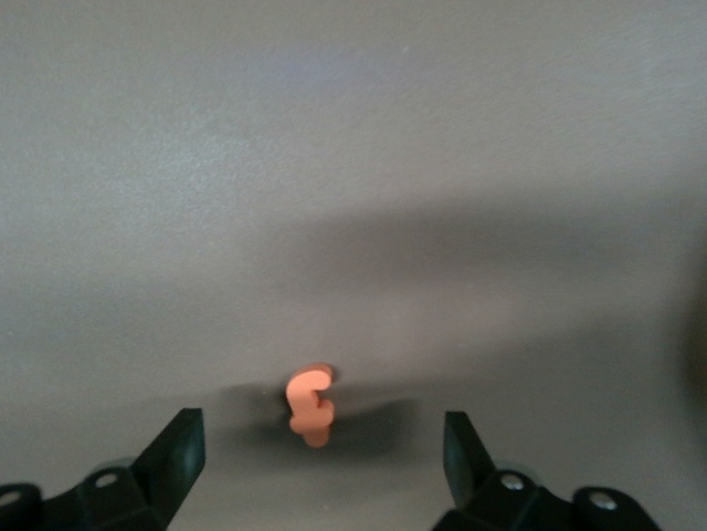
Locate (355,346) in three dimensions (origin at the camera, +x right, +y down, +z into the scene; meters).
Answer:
(0.000, 0.030, 0.164)

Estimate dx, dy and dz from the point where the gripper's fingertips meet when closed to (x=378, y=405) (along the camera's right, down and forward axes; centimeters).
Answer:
(1.9, -0.6, 0.3)

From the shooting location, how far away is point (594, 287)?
0.157 m

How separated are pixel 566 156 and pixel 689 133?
0.042 m

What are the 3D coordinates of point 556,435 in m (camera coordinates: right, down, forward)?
(0.078, 0.066, 0.166)

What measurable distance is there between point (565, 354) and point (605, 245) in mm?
43

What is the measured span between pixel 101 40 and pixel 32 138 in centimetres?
4.5

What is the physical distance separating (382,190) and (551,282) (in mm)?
71

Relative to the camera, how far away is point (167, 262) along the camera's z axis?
0.162 metres

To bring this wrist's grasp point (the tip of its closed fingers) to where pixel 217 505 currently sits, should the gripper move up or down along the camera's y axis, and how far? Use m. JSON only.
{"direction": "down", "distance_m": 0.039}

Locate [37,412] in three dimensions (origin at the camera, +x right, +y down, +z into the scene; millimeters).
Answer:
(-131, 59, 174)

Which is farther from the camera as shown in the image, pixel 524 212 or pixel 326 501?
pixel 326 501

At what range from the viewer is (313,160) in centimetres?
15.4

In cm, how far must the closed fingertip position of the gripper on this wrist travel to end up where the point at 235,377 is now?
4.0

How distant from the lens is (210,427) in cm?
17.1

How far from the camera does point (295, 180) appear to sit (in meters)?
0.155

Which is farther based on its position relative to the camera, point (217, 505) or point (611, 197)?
point (217, 505)

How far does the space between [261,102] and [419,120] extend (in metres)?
0.057

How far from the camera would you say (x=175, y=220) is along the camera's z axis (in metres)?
0.159

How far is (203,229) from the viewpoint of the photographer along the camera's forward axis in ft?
0.523

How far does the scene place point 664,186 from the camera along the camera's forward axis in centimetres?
15.0

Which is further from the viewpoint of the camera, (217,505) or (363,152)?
(217,505)

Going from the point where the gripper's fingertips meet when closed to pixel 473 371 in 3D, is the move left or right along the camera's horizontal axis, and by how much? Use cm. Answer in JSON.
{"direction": "right", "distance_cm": 5.6}

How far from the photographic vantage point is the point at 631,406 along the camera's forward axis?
163 mm

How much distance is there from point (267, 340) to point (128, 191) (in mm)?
76
